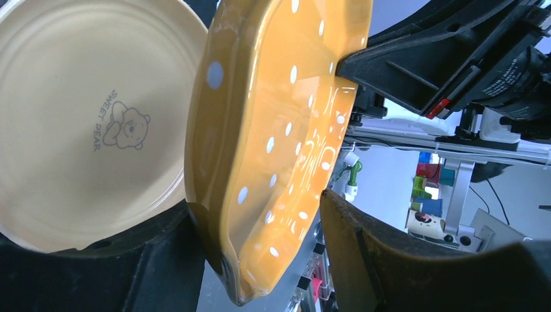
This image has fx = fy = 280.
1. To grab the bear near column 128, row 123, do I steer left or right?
left
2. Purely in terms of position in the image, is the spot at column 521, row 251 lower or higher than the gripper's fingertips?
lower
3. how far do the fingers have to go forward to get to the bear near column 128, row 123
7.7 centimeters
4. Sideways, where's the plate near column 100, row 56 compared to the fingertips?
11.2 centimeters left
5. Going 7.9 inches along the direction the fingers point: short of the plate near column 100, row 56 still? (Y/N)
N
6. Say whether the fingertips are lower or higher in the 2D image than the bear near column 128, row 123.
lower
